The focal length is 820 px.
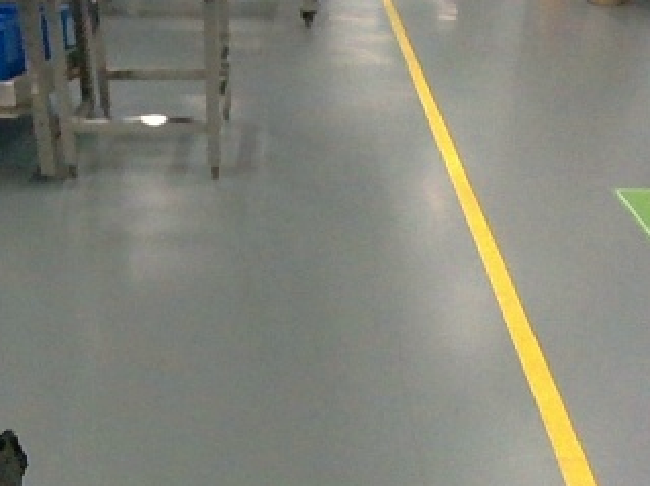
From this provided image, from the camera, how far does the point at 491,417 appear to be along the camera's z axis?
1.66 metres

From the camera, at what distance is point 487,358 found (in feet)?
6.05

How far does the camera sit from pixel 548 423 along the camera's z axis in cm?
165.0

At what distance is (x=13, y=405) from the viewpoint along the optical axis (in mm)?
1627

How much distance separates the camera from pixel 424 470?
1518 mm

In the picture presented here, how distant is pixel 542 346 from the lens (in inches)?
74.67
